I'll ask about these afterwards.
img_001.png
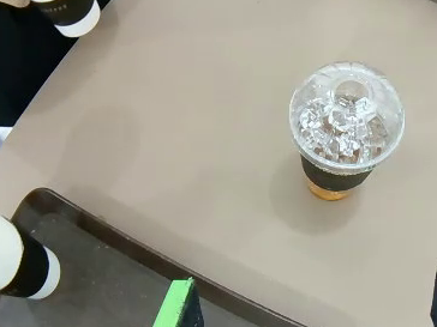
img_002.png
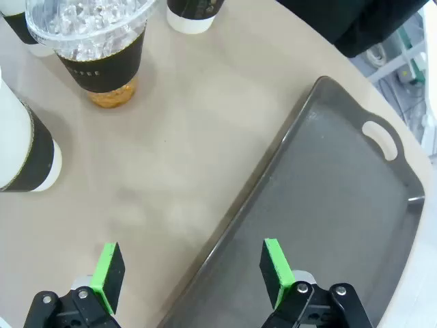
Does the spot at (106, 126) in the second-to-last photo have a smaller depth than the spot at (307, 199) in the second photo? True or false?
false
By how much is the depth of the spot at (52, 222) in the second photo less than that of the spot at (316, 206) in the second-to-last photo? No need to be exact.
0.24 m
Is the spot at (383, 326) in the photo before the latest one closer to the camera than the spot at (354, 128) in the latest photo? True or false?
false
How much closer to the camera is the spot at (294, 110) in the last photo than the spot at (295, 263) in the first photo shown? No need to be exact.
0.13 m
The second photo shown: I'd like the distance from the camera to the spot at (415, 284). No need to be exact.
roughly 0.33 m
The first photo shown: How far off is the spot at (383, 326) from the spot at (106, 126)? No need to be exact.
roughly 0.39 m
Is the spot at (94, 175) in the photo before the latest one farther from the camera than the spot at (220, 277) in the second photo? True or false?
true
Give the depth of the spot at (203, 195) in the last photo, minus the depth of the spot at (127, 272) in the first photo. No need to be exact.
-0.20 m
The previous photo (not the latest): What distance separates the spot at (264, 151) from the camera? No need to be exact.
roughly 0.48 m
